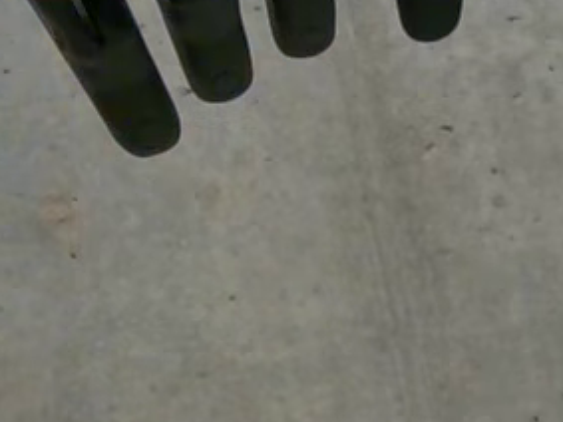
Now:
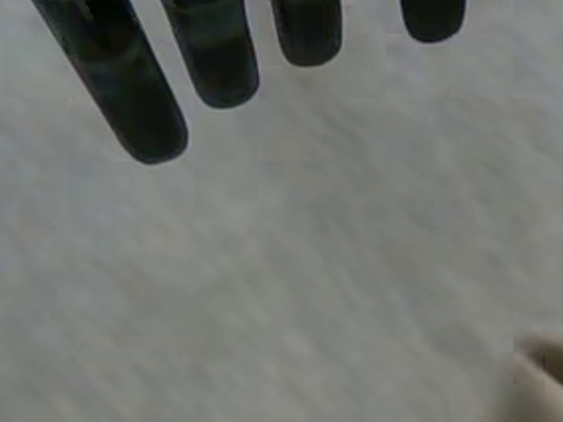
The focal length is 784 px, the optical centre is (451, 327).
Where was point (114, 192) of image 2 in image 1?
[202, 258]
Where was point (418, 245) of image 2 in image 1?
[467, 387]
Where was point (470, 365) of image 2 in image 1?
out of view
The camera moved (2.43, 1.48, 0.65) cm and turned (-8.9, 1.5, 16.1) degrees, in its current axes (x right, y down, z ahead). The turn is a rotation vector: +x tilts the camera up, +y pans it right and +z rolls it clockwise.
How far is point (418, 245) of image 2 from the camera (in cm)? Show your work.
In image 1: (467, 387)
Lens distortion: small
Corrected for the turn = (467, 387) rotated by (8.9, -1.5, -16.1) degrees = (446, 263)
Shift in x = 446 - 418 = 28 px
Pixels from centre = 446 - 451 = -5 px
Depth = (focal length · move right - pixels from centre · move ahead) / shift = (784 · 2.43 - (-5) · 0.65) / 28 = (1905.12 - (-3.25)) / 28 = 1908.37 / 28 = 68.2 cm
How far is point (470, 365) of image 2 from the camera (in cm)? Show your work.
In image 1: out of view, so can't triangulate
Estimated depth ≈ 70.6 cm
